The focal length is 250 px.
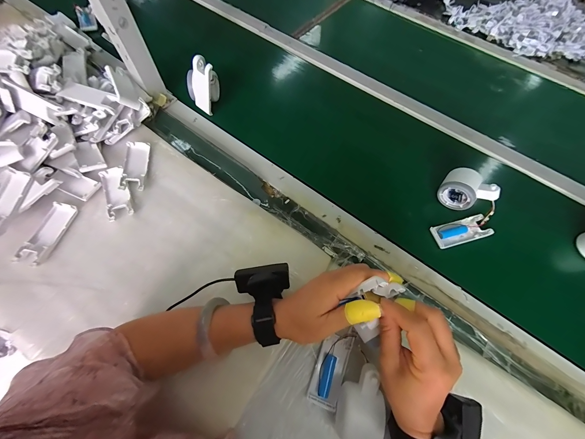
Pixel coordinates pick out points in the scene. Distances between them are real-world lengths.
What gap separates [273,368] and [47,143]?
504 millimetres

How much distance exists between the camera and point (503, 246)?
56.6cm

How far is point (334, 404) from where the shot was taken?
324 mm

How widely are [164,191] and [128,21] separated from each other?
11.28 inches

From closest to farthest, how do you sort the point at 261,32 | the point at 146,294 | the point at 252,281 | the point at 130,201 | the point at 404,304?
1. the point at 404,304
2. the point at 252,281
3. the point at 146,294
4. the point at 130,201
5. the point at 261,32

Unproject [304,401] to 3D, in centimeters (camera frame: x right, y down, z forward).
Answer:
(1.6, 23.7, 33.0)

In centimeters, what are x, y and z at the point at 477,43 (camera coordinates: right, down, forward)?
(50.6, -48.0, 69.5)

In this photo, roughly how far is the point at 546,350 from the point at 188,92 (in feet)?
2.43

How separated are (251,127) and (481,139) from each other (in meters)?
0.55

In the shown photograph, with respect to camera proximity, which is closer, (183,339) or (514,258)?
(183,339)

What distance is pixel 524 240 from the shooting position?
537mm

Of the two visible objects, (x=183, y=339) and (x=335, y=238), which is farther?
(x=335, y=238)

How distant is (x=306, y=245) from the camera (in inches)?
15.62

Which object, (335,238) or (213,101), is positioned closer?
(335,238)

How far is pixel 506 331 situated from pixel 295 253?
1.092 feet

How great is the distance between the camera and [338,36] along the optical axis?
2.420 ft

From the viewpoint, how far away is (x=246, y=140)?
716mm

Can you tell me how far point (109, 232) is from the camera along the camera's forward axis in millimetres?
410

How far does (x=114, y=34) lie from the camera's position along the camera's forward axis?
42.4cm

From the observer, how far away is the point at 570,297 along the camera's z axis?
1.657ft

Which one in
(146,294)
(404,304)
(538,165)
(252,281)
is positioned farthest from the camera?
(538,165)

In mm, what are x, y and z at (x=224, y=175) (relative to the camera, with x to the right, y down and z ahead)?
(-128, -83, 474)

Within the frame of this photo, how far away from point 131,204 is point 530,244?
774 mm
